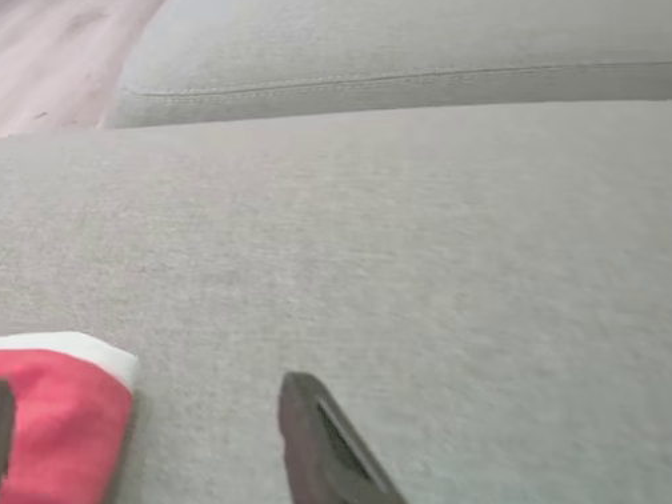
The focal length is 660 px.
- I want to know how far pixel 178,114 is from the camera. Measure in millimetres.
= 556
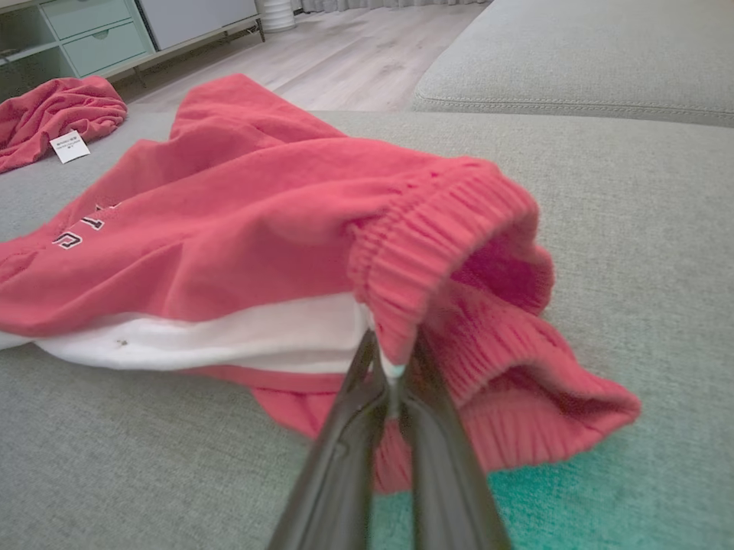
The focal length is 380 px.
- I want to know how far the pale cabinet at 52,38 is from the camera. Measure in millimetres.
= 1675
